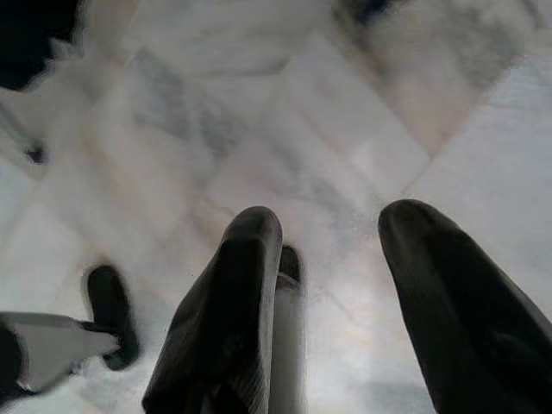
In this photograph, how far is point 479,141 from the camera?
0.614m

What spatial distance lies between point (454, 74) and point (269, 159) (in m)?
0.361

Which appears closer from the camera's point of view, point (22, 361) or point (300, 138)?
point (22, 361)

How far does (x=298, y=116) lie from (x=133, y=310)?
1.570 feet

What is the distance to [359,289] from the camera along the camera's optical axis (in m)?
0.629

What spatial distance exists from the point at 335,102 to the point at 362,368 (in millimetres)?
485

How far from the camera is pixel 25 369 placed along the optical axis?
0.369 metres

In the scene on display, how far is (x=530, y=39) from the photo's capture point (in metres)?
0.607

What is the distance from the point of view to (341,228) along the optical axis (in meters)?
0.629

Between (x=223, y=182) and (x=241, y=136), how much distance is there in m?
0.090

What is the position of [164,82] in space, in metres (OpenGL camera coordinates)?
(-0.211, 0.228, -0.647)

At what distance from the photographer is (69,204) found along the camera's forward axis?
0.664m

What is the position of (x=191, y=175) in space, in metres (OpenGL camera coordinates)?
(-0.158, 0.053, -0.646)

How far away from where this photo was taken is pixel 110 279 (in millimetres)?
562

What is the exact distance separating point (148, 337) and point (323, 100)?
55.0 cm

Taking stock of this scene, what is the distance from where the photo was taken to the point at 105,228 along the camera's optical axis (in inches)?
25.98

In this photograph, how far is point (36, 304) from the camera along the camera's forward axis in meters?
0.674

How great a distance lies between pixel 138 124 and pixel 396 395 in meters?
0.690

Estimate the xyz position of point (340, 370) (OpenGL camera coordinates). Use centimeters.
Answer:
(11.5, -30.3, -63.4)

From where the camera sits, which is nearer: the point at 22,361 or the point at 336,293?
the point at 22,361
